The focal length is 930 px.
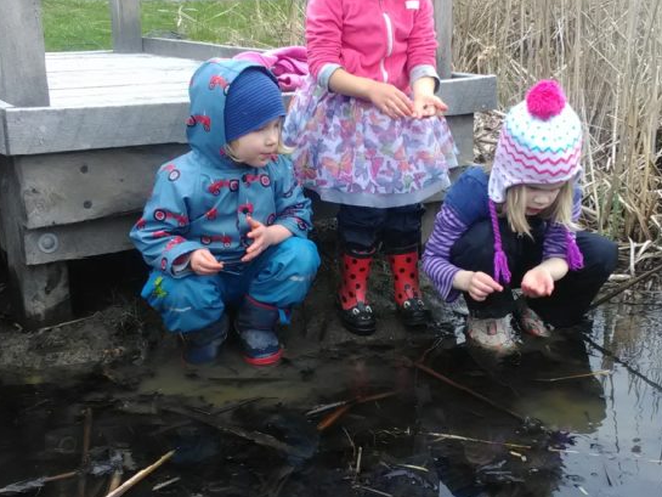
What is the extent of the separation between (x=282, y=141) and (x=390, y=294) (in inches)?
32.3

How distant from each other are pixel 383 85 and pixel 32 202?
115 centimetres

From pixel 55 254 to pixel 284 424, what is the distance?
1038 millimetres

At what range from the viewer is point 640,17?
14.5ft

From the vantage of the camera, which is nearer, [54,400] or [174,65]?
[54,400]

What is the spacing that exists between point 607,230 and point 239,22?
5.33 metres

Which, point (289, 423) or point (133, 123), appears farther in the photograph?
point (133, 123)

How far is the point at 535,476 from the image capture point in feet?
7.37

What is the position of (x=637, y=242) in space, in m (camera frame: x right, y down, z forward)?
(1.35, -0.03, 3.98)

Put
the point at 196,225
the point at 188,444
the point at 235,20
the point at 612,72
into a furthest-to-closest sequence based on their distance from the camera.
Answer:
the point at 235,20 → the point at 612,72 → the point at 196,225 → the point at 188,444

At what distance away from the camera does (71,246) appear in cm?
313

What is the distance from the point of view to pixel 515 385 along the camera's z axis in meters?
2.79

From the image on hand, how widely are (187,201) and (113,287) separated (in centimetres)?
77

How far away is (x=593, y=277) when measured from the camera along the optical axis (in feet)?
10.0

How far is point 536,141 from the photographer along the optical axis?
2718 millimetres

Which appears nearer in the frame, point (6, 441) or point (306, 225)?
point (6, 441)

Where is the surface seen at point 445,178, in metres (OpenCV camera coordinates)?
(0.40, -0.25, 3.24)

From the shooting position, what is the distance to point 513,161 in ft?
9.18

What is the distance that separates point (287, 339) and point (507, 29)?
275cm

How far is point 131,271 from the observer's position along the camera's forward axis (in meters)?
3.68

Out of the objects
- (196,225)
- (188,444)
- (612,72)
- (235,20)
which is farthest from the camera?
(235,20)

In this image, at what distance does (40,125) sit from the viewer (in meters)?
2.89

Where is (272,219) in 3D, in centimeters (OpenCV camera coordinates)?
(-19, -9, 306)
